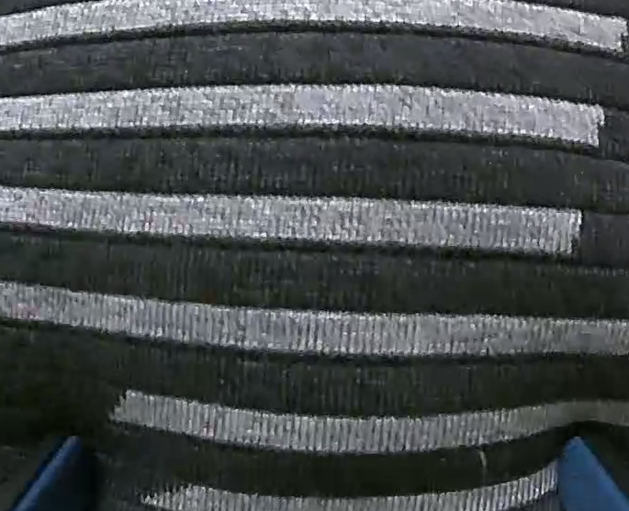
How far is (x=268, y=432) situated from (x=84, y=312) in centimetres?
4.4

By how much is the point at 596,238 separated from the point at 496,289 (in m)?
0.023

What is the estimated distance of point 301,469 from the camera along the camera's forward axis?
0.108m

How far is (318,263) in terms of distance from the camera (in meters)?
0.102

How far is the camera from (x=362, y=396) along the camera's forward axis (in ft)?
0.348

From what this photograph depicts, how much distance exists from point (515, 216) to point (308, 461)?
0.062 metres

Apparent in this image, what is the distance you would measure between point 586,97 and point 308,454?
3.58 inches

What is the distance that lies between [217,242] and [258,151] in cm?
1.9

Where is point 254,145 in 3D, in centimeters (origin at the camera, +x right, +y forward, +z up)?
(-1.1, 10.4, 2.1)

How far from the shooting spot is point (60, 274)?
0.105 metres

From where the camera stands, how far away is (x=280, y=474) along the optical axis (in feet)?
0.352

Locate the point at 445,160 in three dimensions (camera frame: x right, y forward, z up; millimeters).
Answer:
(24, 101, 18)

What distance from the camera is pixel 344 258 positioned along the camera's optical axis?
10.2 centimetres

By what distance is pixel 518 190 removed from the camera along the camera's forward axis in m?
0.101

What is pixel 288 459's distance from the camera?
0.350ft

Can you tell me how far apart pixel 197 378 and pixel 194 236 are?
2.8 cm

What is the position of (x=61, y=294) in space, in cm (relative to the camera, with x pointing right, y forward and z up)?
(-5.1, 10.5, -0.8)

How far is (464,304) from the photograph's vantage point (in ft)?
0.335
